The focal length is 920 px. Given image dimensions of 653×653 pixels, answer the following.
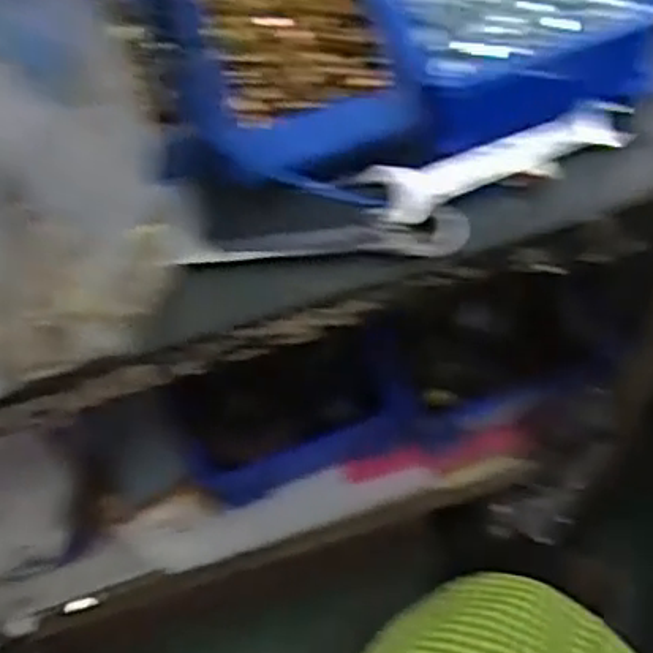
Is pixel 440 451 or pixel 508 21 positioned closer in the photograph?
pixel 508 21

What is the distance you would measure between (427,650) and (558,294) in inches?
15.46

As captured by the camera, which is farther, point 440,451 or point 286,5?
point 440,451

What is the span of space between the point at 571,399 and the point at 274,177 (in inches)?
17.32

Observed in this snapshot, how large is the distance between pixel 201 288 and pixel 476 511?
2.558ft

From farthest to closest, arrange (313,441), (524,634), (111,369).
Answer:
1. (313,441)
2. (524,634)
3. (111,369)

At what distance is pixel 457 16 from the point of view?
0.547 metres

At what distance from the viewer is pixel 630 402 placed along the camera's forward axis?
81.3cm

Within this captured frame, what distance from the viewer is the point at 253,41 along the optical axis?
0.553 meters

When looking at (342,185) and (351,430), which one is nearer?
(342,185)

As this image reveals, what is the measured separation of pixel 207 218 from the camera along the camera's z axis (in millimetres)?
571

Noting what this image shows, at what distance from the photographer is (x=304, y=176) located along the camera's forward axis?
0.565 meters

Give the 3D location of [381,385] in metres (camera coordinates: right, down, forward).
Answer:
(0.054, 0.057, 0.887)

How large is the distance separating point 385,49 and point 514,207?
0.114 meters

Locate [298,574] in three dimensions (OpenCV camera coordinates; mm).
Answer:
(-39, 327, 1191)

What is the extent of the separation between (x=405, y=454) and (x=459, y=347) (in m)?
0.118

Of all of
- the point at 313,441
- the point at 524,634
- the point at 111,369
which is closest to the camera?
the point at 111,369

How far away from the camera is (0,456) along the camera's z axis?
2.574ft

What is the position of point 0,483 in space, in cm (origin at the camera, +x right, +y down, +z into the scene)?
(-27.3, 13.5, 79.9)

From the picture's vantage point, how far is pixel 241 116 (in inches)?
21.90

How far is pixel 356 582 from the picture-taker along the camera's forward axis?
121.8cm

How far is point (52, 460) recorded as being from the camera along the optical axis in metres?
0.797

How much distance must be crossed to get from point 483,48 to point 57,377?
0.295m
